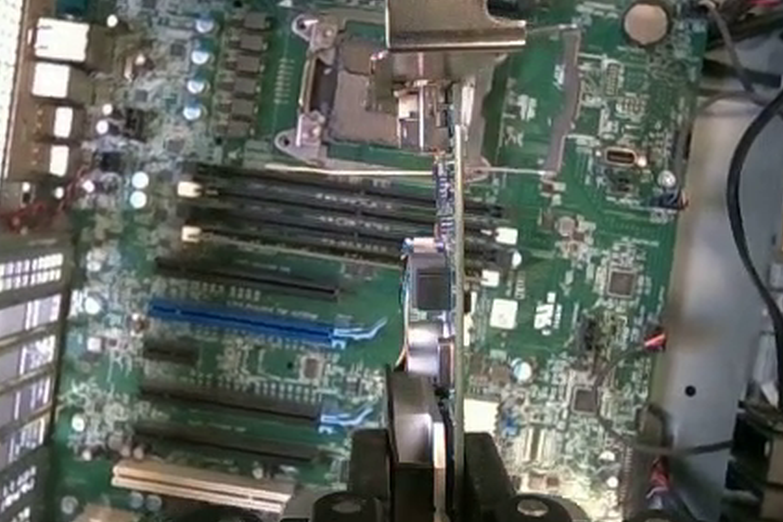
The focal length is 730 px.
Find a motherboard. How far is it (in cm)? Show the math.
Location: (255, 194)
Edges: (74, 194), (671, 243)
Apparent size = sqrt((671 - 74)^2 + (243 - 194)^2) = 599 px
Physical size ≈ 28.6 cm
Depth = focal length * physical size / apparent size = 730 * 28.6 / 599 = 34.9 cm
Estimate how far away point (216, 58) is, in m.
0.35
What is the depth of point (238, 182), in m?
0.35
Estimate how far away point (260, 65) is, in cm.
34.6
